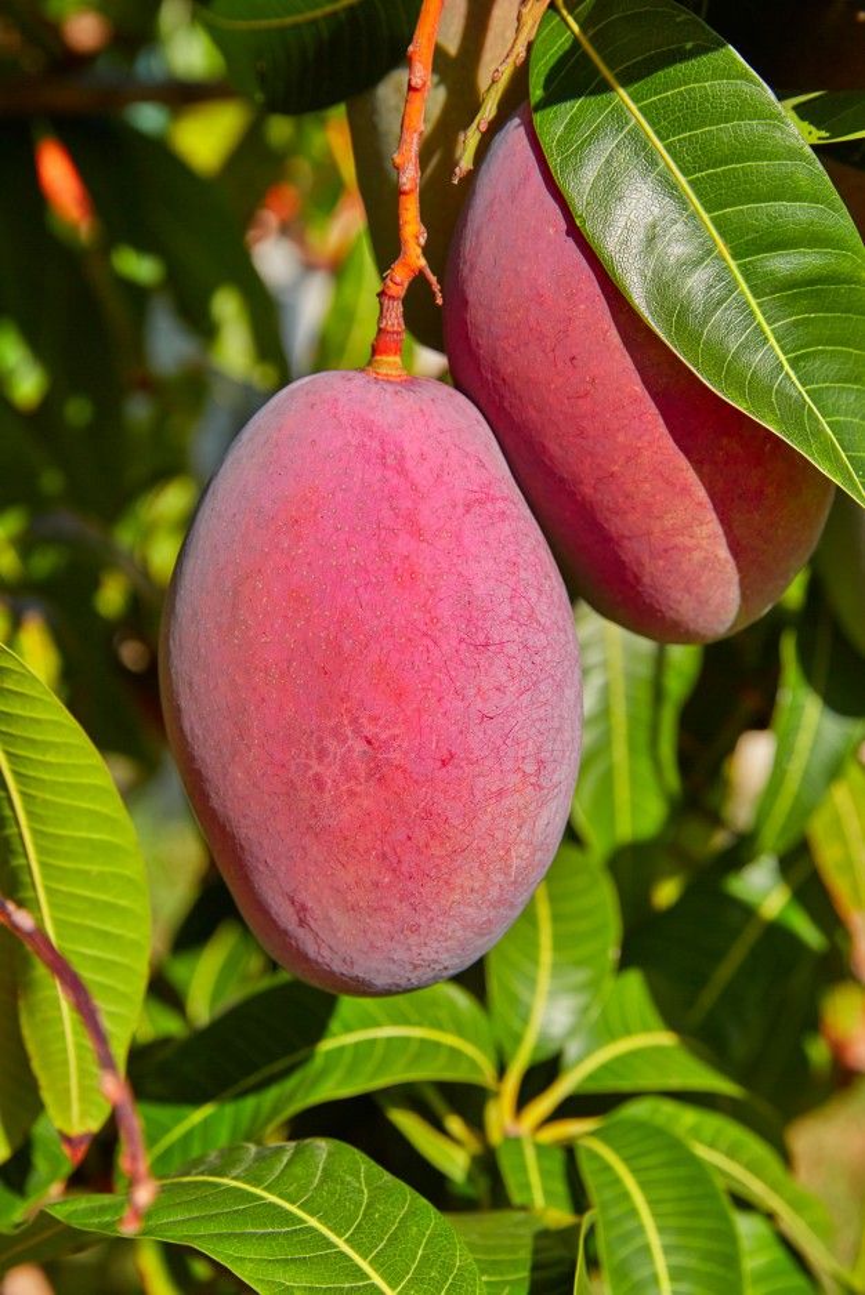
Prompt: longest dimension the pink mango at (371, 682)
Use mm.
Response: 122 mm

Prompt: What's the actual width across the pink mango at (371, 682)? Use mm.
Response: 80 mm

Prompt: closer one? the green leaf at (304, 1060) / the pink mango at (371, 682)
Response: the pink mango

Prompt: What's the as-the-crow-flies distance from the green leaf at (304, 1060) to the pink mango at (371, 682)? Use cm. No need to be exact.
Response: 15 cm

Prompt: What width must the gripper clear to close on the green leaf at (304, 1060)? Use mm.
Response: 30 mm

